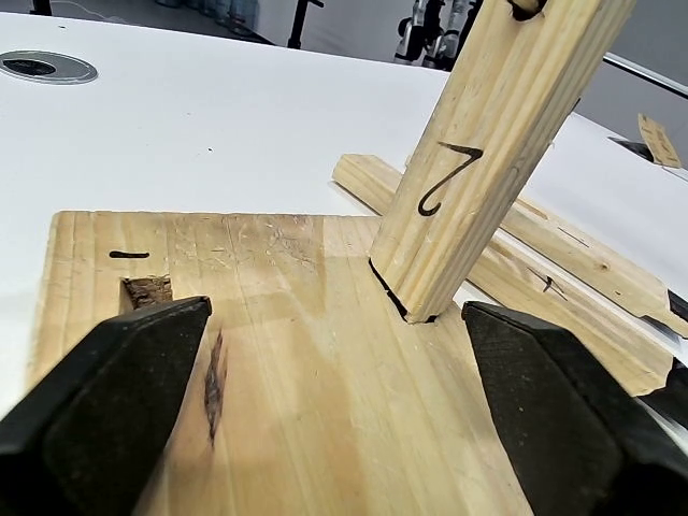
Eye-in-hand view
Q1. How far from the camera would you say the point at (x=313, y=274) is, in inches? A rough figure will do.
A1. The camera is 5 inches from the point at (x=313, y=274).

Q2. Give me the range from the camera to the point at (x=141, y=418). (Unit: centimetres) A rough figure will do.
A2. Around 7 centimetres.

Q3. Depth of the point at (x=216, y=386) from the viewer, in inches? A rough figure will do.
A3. 3 inches or so.

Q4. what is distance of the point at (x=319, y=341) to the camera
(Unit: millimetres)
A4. Roughly 110 millimetres.

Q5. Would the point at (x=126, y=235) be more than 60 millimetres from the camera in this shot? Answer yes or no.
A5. Yes

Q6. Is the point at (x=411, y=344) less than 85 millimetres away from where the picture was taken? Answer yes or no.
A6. No

